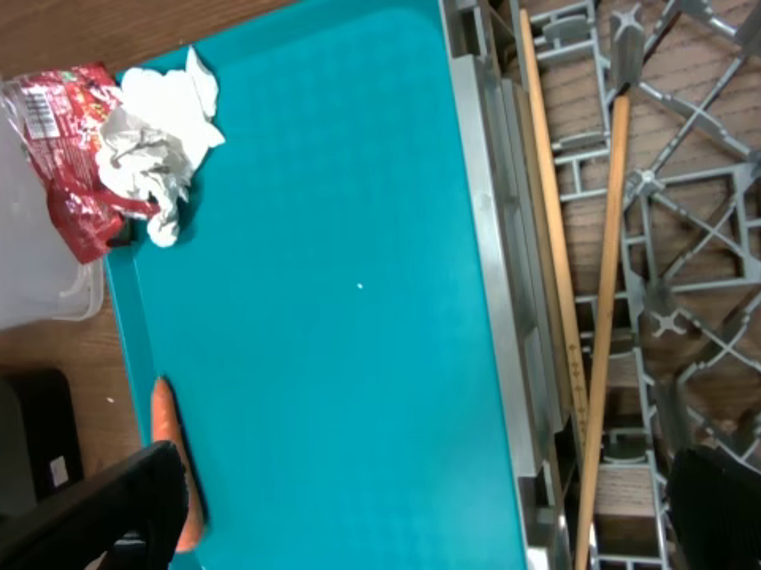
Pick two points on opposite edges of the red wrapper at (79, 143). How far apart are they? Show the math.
True size ≈ 11.4 cm
Edges: (50, 72), (117, 233)
Size in pixels = sqrt((117 - 50)^2 + (233 - 72)^2) = 174 px
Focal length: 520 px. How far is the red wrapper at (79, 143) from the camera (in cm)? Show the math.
Depth = focal length * true size / size in pixels = 520 * 11.4 / 174 = 34.1 cm
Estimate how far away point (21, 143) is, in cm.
33.8
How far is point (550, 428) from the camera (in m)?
0.225
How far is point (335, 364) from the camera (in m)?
0.338
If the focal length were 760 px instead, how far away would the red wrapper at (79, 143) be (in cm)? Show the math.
Depth = focal length * true size / size in pixels = 760 * 11.4 / 174 = 49.8 cm
